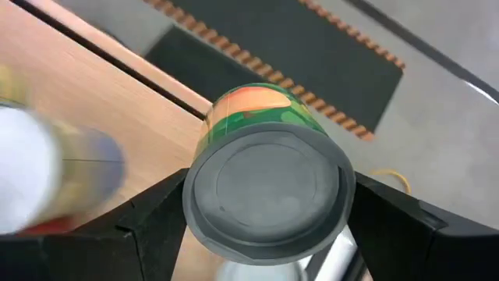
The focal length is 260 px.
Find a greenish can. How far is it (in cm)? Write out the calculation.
Pixel: (269, 183)
Endpoints: (195, 154), (350, 204)
Span in the image = √((350 − 195)² + (204 − 154)²) = 163 px
Physical span ≈ 6.1 cm
Depth = focal length × physical span ÷ span in the image = 260 × 6.1 ÷ 163 = 9.7 cm
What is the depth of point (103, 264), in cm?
5.0
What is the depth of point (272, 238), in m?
0.106
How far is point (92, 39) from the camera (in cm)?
24.2
